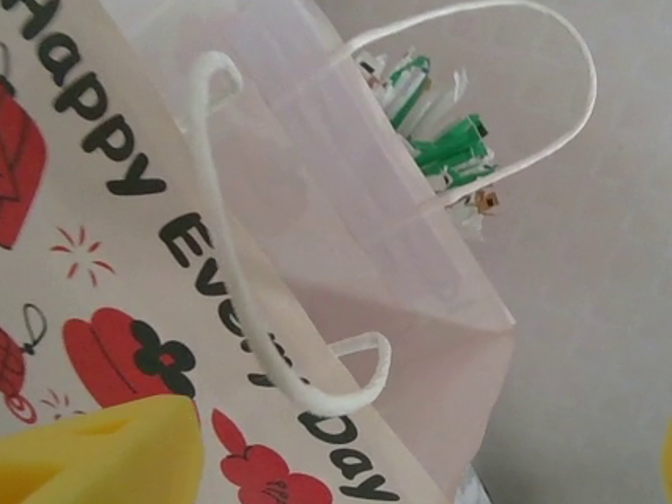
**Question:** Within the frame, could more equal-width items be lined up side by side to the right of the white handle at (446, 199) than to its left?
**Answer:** no

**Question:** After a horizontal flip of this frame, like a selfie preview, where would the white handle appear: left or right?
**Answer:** left

